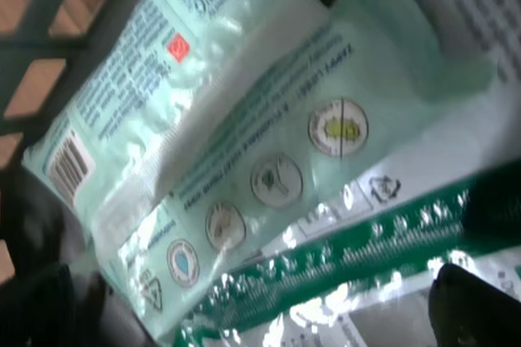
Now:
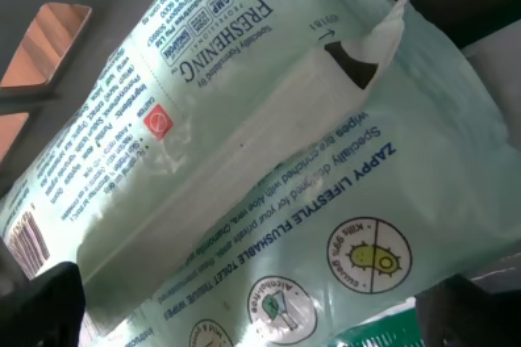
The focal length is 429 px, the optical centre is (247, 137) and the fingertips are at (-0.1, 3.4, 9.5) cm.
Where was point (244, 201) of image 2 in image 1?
[245, 100]
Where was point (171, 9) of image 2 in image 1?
out of view
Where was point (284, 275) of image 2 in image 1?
[278, 151]
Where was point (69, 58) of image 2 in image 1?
[101, 11]
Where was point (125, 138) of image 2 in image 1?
[152, 63]
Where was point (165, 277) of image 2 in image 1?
[185, 174]
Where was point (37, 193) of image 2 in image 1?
[77, 121]
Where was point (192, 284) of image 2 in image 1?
[206, 177]
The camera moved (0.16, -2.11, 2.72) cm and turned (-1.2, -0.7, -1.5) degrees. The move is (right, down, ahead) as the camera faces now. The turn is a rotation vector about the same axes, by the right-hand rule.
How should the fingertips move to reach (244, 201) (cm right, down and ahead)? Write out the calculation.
Same point in image 1: (245, 100)
Lens distortion: small
With the camera's turn undone = (245, 100) rotated by (1.2, 0.7, 1.5) degrees = (251, 91)
Parallax in y = 91 - 201 = -110 px
Pixels from centre = 91 - 137 = -46 px
Depth = (focal length * move down - pixels from centre * move ahead) / parallax = (429 * (-2.11) - (-46) * 2.72) / (-110) = (-905.19 - (-125.12)) / (-110) = -780.07 / (-110) = 7.1 cm
Right of the camera = (x - centre x) * depth / focal length = (244 - 247) * 7.1 / 429 = 0.0 cm
Down from the camera = (y - centre y) * depth / focal length = (201 - 137) * 7.1 / 429 = 1.1 cm
Offset = (right, down, depth) - fingertips = (0.0, 1.1, 7.1) - (-0.1, 3.4, 9.5) = (0.1, -2.3, -2.4) cm
Would closing now pinch that exact spot? no
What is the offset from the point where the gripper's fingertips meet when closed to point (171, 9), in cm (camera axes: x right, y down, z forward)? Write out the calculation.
Same point in image 1: out of view, so can't triangulate
Depth: about 8.6 cm
Right of the camera = (x - centre x) * depth / focal length = (171 - 247) * 8.6 / 429 = -1.5 cm
Down from the camera = (y - centre y) * depth / focal length = (9 - 137) * 8.6 / 429 = -2.6 cm
Offset = (right, down, depth) - fingertips = (-1.5, -2.6, 8.6) - (-0.1, 3.4, 9.5) = (-1.4, -6.0, -0.9) cm
Would closing now pinch that exact spot? no
